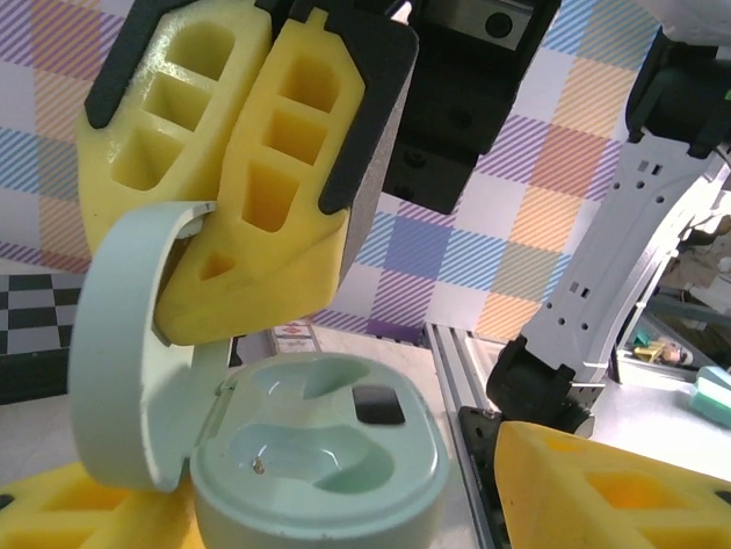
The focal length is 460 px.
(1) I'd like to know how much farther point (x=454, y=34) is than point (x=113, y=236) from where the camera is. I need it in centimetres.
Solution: by 5.6 centimeters
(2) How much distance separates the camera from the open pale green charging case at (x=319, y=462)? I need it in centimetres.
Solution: The open pale green charging case at (x=319, y=462) sits about 6.8 centimeters away.
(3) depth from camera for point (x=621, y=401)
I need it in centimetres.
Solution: Looks like 66.2 centimeters.
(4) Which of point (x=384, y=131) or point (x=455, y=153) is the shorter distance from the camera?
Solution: It's point (x=384, y=131).
